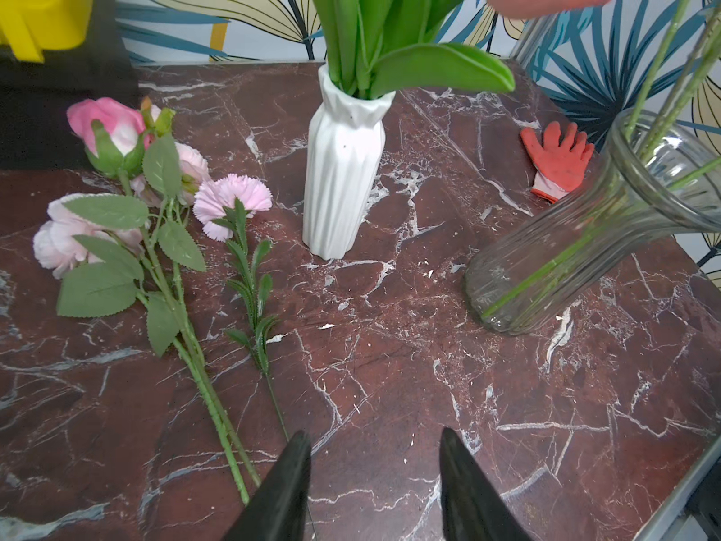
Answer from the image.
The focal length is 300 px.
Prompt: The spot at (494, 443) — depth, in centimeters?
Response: 29.8

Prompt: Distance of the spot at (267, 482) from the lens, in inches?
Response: 2.9

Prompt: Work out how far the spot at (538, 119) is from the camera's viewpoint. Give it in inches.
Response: 23.6

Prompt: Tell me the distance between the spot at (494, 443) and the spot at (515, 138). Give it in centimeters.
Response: 49.0

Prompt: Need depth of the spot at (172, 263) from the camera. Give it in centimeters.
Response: 31.5

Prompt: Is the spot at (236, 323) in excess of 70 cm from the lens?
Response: no

